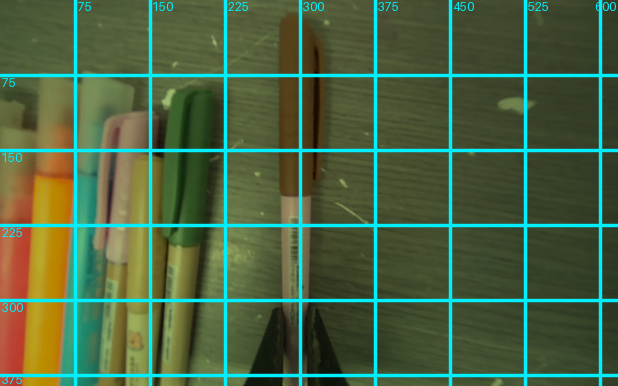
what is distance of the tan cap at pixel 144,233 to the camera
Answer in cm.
~8.3 cm

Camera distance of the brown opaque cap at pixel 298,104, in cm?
~7.6 cm

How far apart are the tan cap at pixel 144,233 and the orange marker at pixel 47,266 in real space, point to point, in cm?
~4.7 cm

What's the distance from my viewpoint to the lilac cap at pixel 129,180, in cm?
~8.4 cm

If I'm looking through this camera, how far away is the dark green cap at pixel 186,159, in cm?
~8.0 cm

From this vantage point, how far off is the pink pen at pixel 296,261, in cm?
~8.3 cm

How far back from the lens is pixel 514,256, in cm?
~9.0 cm

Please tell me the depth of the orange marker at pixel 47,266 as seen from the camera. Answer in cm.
~8.8 cm

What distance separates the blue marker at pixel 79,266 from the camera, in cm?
~8.8 cm

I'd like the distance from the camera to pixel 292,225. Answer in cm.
~8.1 cm

